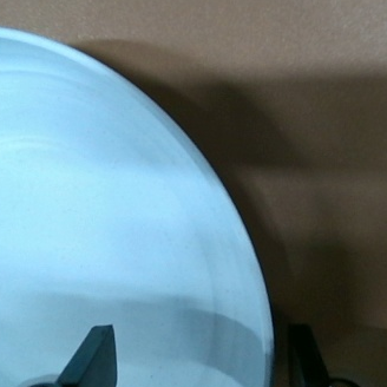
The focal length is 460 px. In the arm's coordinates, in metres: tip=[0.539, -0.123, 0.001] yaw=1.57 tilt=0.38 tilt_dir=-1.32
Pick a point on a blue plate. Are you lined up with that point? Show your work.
Blue plate: pixel (40, 248)
Where the gripper would land: (204, 340)
Offset right in the picture ~ -0.072 m
Offset up in the picture ~ 0.027 m
Picture right, in the arm's axes = (cos(yaw), sin(yaw)) = (cos(1.57), sin(1.57)) = (0.001, 1.000)
Picture up, in the arm's axes = (-sin(yaw), cos(yaw)) = (-1.000, 0.001)
Move = offset right * picture right + offset up * picture up = -0.072 * (0.001, 1.000) + 0.027 * (-1.000, 0.001) = (-0.027, -0.072) m
Target = tip + move = (0.539, -0.123) + (-0.027, -0.072) = (0.512, -0.195) m
Distance to move = sqrt((-0.027)**2 + (-0.072)**2) = 0.077 m
Lined up (within 0.02 m)? 0.077 >= 0.02, so no
